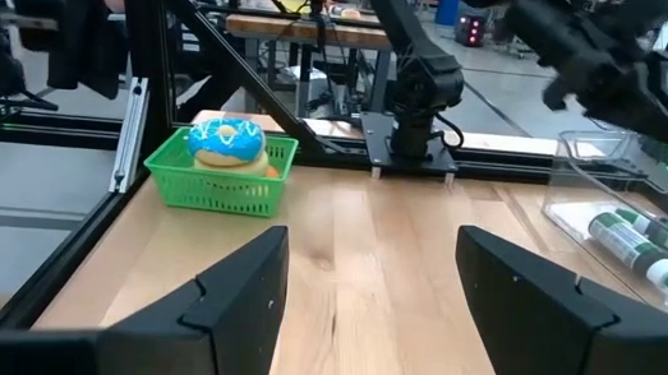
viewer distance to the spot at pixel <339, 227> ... 46.0cm
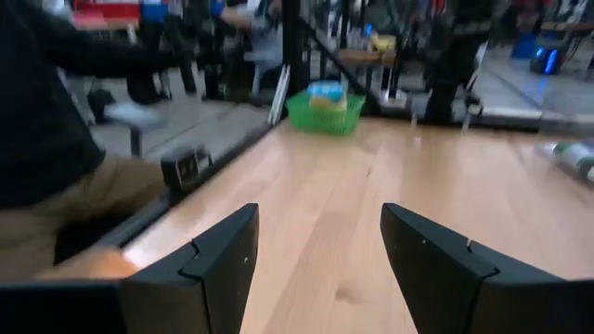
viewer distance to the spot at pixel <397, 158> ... 52.1cm
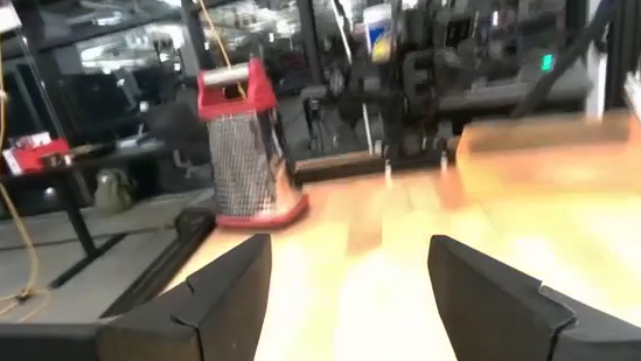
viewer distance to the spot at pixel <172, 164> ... 362.8cm
